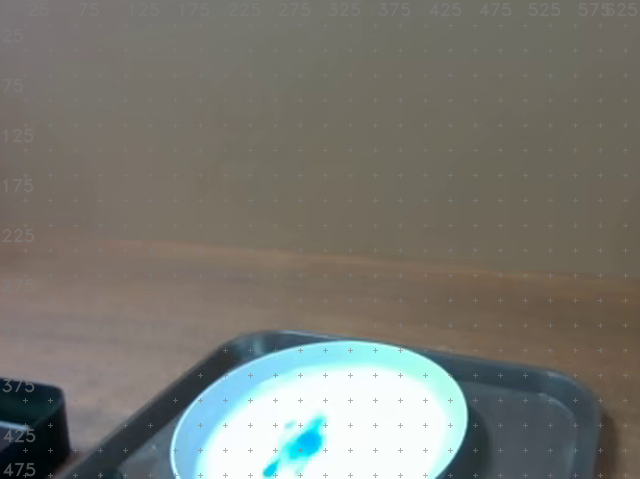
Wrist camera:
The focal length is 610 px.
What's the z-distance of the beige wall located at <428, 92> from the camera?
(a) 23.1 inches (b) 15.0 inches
a
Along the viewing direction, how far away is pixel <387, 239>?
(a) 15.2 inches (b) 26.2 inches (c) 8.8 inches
b
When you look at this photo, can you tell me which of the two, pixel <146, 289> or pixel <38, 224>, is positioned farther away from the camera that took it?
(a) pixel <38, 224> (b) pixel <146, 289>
a
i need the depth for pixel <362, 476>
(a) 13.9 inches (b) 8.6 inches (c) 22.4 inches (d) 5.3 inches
a
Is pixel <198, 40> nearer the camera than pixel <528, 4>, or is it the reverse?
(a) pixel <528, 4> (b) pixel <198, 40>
a
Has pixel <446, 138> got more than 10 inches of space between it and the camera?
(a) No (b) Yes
b
